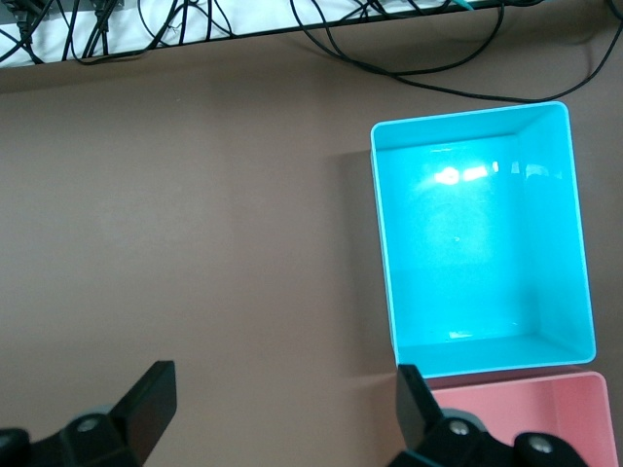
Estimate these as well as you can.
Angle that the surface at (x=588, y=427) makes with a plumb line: 4°
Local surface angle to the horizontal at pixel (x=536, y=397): 1°
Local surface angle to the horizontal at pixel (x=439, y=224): 0°
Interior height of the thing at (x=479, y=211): 99 millimetres
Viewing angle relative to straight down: 4°
